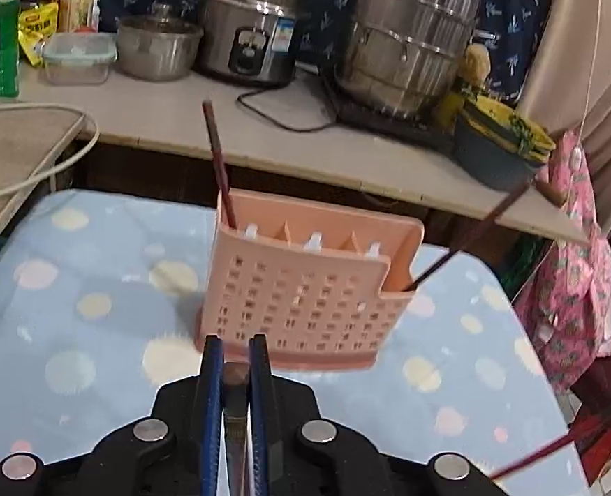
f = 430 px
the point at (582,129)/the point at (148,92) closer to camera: the point at (148,92)
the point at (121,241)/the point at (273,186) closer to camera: the point at (121,241)
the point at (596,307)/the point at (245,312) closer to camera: the point at (245,312)
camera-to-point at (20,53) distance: 721 mm
